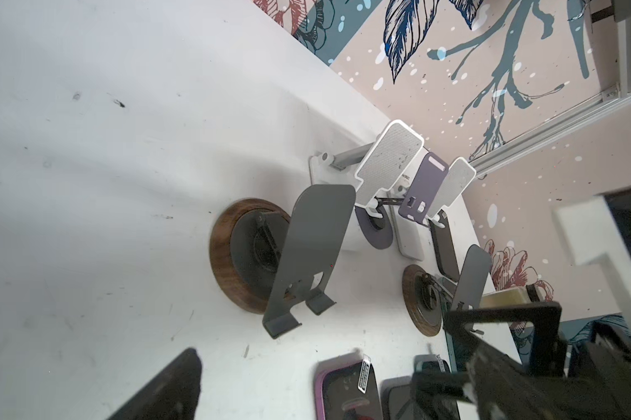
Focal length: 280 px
The phone seen at <348, 408> relative to the end effector axis, up/down, as seen from the wrist camera?
down by 6.6 inches

gripper to the phone seen at <348, 408>: go left or go right?
right

How far must the end effector move forward until its tips are level with the phone seen at <348, 408>?
2.9 inches

